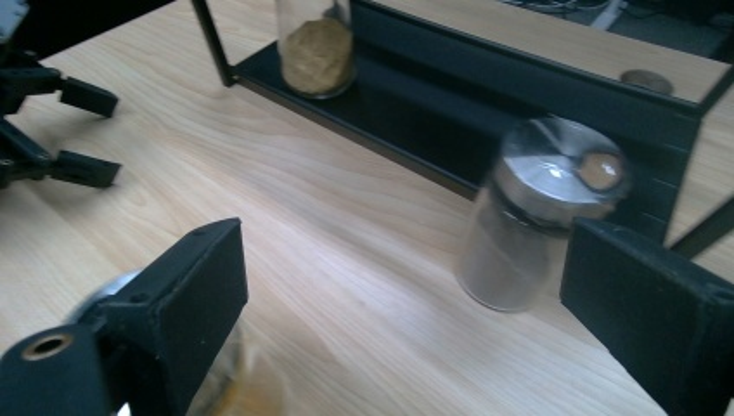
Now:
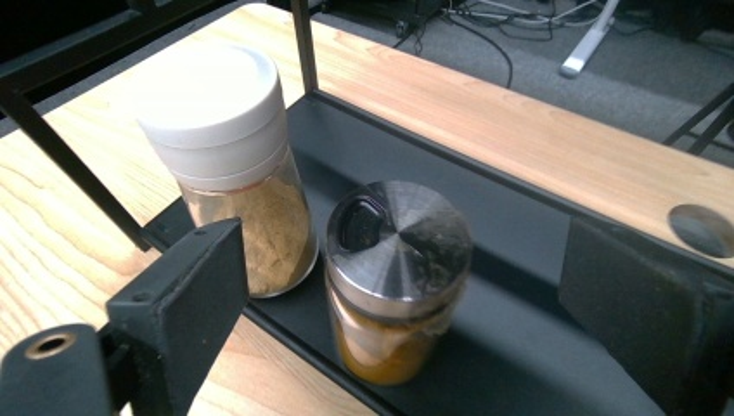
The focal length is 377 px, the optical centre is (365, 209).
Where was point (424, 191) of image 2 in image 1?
out of view
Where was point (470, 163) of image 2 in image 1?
[466, 37]
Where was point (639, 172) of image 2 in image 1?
[601, 51]
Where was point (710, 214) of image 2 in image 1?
[652, 75]
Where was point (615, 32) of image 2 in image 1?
[628, 15]
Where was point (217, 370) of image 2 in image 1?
[285, 143]
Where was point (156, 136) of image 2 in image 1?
out of view
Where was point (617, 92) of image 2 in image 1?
hidden
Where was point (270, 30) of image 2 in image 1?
out of view
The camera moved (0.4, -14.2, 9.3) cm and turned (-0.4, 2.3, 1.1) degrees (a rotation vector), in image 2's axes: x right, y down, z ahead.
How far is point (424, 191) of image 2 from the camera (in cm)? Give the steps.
Same point in image 1: out of view, so can't triangulate
Estimated depth ≈ 14.0 cm
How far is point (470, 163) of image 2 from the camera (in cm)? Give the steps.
Same point in image 1: (466, 37)
Lens distortion: small
With the camera's turn undone = (466, 37) rotated by (0.4, -2.3, -1.1) degrees = (447, 34)
Disparity in y = 34 − 163 = -129 px
Pixels from centre = 34 − 209 = -175 px
Depth = (focal length × move down − pixels from centre × move ahead) / disparity = (377 × (-14.2) − (-175) × 9.3) / (-129) = (-5353.4 − (-1627.5)) / (-129) = -3725.9 / (-129) = 28.9 cm
